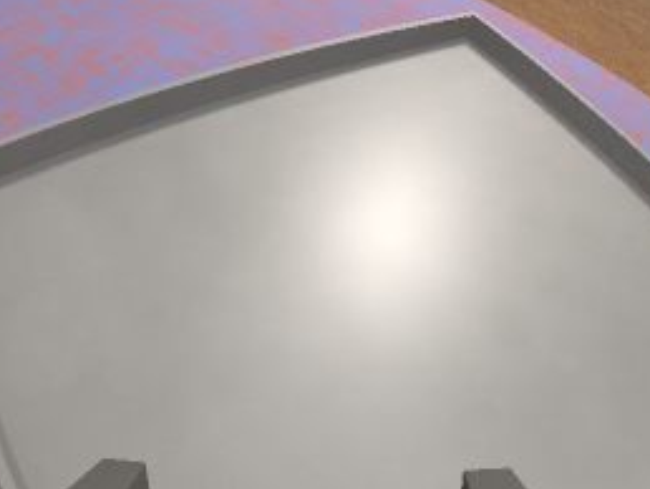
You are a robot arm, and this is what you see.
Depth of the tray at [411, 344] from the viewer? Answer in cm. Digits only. 17.9
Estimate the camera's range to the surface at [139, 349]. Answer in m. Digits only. 0.166
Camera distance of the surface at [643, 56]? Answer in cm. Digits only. 193.4
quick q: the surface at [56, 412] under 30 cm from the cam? Yes.
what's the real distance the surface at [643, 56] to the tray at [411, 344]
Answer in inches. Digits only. 87.4
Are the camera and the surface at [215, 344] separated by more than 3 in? Yes.
